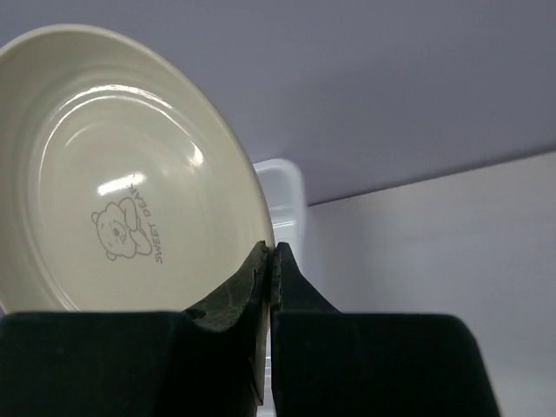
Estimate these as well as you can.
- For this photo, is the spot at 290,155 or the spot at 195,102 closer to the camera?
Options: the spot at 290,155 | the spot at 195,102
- the spot at 195,102
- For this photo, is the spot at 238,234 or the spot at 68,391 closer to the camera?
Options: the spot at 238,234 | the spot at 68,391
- the spot at 68,391
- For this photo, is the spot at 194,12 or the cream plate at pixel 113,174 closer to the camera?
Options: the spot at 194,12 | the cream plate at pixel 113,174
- the cream plate at pixel 113,174
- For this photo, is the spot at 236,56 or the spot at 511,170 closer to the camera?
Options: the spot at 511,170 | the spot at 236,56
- the spot at 236,56
